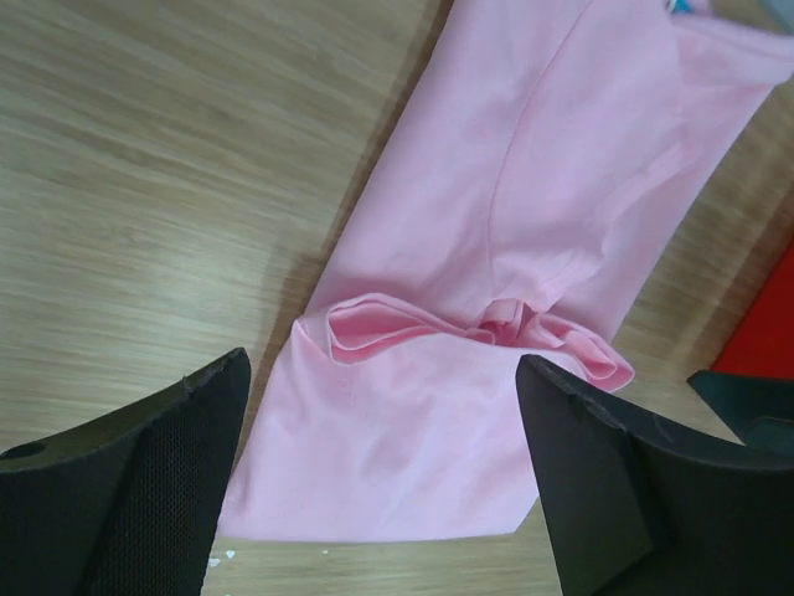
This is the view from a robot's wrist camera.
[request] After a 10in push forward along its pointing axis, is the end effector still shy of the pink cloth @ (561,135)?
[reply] No
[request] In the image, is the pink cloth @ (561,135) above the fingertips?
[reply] Yes
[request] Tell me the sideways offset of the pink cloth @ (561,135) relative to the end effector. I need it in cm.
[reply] 9.6cm to the right
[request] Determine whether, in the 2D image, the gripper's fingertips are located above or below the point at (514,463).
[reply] Above
